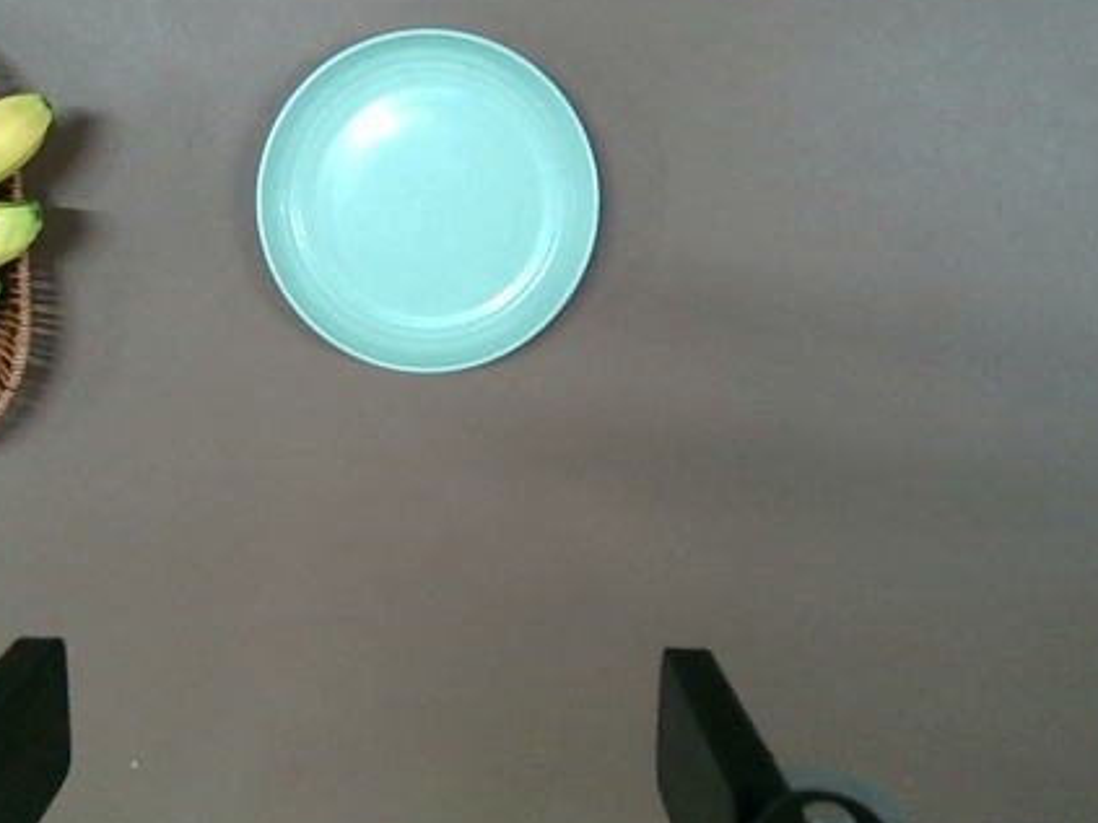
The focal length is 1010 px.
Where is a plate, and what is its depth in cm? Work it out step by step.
Location: (429, 177)
Endpoints: (258, 199), (598, 199)
Apparent span = 598 - 258 = 340 px
Physical span ≈ 19.8 cm
Distance = focal length × physical span / apparent span = 1010 × 19.8 / 340 = 58.8 cm
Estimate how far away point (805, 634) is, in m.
0.647
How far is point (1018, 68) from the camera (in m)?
0.584
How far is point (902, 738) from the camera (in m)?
0.658
